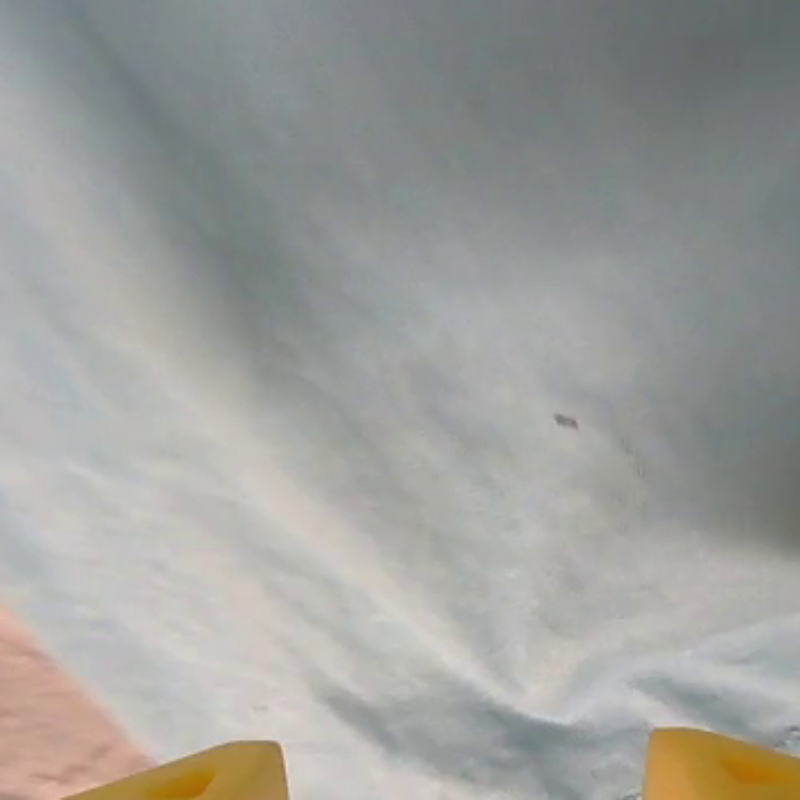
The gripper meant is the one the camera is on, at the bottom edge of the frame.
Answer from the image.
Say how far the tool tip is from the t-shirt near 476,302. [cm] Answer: 6.5 centimeters
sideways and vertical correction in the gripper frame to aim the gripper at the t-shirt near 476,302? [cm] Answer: right: 0.2 centimeters and up: 3.5 centimeters
